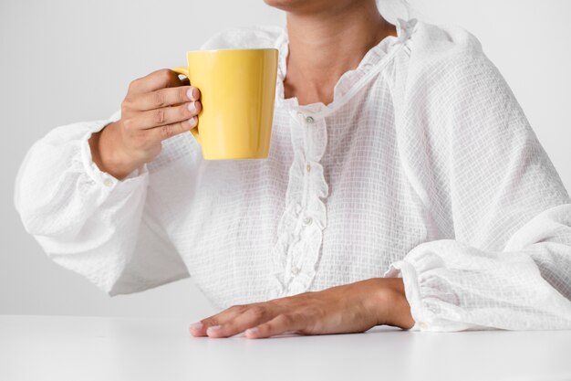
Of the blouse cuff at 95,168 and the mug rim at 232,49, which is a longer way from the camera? blouse cuff
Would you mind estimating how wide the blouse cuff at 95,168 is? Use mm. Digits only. 68
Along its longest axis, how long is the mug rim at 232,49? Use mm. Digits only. 87
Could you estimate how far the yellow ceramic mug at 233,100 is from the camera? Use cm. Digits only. 134.2
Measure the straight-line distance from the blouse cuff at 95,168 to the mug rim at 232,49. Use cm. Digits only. 32.9
